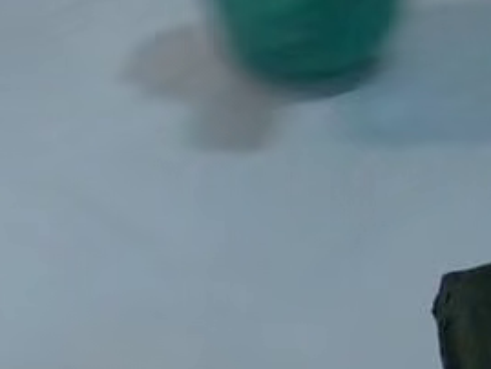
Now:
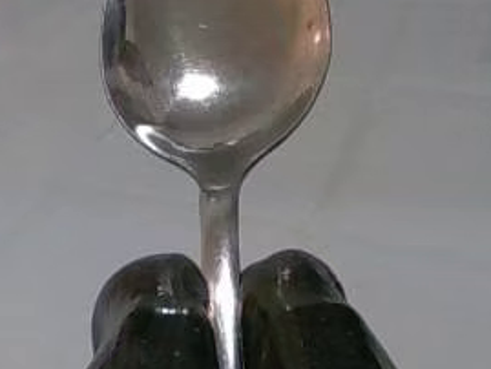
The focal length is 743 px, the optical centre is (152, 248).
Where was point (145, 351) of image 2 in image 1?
on the gripper
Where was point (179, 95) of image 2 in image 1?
out of view
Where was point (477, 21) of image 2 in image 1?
out of view
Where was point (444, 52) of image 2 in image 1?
out of view
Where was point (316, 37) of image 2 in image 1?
out of view
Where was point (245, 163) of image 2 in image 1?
out of view
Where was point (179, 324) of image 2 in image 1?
on the gripper
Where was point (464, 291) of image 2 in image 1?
out of view
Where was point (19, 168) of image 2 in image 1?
out of view
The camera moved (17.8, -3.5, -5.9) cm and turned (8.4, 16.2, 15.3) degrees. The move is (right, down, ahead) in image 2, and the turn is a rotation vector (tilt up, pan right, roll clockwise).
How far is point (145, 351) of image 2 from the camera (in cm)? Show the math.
Same point in image 1: it moves with the camera, so can't triangulate
Estimated depth ~ 7.2 cm
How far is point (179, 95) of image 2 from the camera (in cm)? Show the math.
Same point in image 1: out of view, so can't triangulate
Estimated depth ~ 11.6 cm
